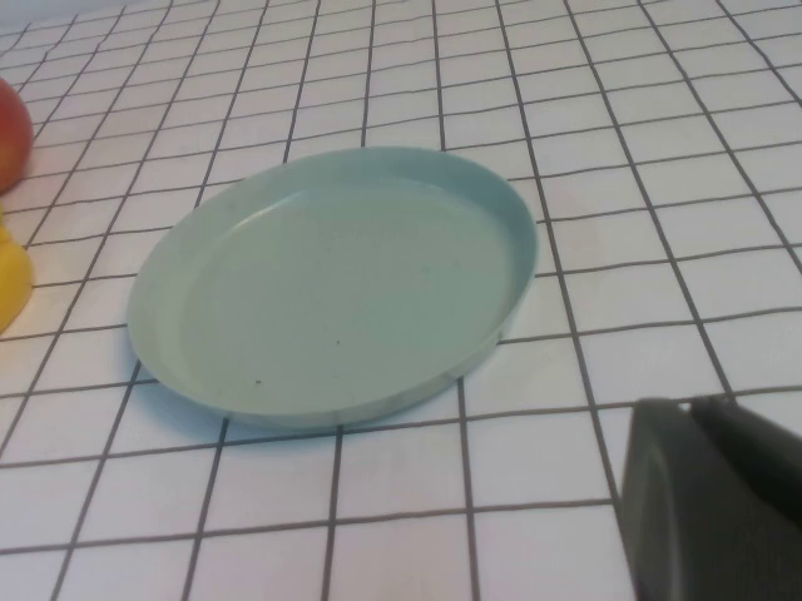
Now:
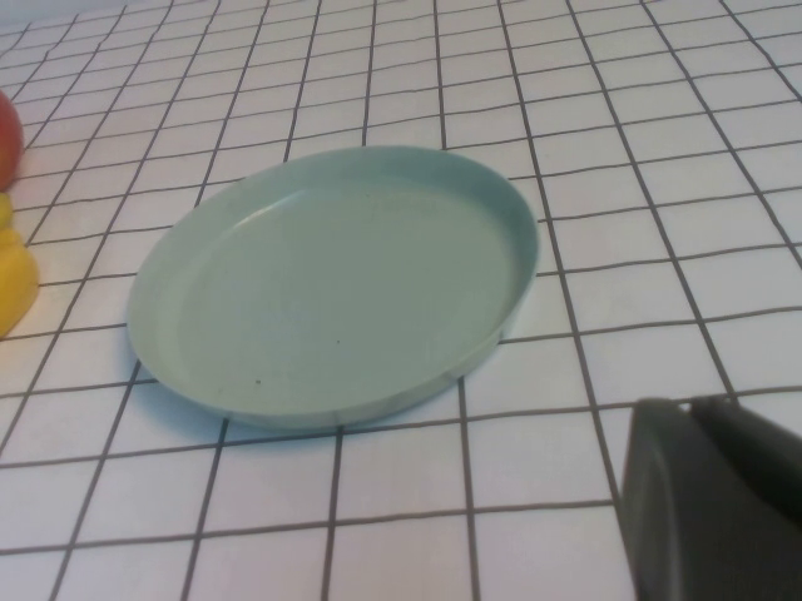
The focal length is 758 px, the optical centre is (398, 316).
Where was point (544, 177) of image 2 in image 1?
[543, 178]
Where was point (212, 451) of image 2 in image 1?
[212, 451]
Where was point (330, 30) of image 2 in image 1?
[329, 31]
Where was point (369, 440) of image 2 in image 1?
[368, 439]
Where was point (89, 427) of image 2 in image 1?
[90, 427]
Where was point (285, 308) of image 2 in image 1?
[284, 309]
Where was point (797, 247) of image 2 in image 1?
[795, 248]
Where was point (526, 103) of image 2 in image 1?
[525, 104]
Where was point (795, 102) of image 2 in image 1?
[792, 103]
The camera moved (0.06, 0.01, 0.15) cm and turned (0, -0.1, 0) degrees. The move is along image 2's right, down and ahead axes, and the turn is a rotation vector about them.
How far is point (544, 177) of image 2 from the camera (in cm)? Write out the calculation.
Match in image 1: (543, 178)
Lens distortion: small
With the camera's turn undone = (543, 178) rotated by (0, 0.1, 0) degrees = (544, 178)
Parallax in y = 178 - 177 = 1 px, too small to triangulate
Estimated depth ≈ 43.8 cm
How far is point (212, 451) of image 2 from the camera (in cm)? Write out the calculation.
Match in image 1: (212, 451)
Lens distortion: small
With the camera's turn undone = (212, 451) rotated by (0, 0.1, 0) degrees = (213, 451)
Parallax in x = 213 - 212 = 1 px, too small to triangulate
Estimated depth ≈ 31.9 cm
